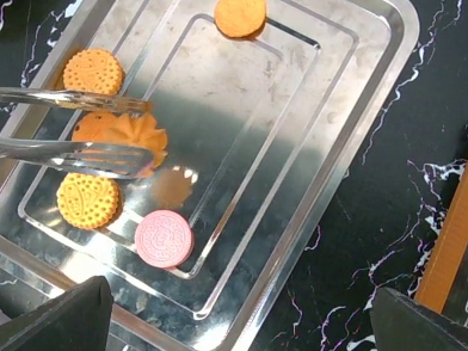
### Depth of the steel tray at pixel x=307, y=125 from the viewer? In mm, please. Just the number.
376

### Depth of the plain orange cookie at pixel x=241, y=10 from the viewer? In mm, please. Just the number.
382

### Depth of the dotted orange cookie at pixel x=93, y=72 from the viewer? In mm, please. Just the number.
376

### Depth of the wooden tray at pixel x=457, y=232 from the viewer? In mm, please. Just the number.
341

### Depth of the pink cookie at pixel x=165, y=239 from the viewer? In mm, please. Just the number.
363

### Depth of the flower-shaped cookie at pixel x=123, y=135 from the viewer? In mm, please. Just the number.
376

